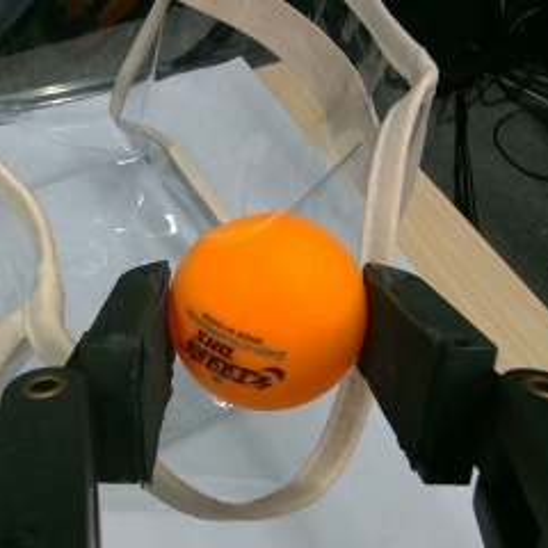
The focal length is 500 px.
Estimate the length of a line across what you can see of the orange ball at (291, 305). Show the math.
Real size ≈ 3.3 cm
Endpoints: (173, 335), (361, 288)
Size in the image = √((361 - 173)² + (335 - 288)²) = 194 px
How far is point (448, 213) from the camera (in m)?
0.436
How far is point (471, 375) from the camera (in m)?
0.068
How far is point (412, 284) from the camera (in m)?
0.087
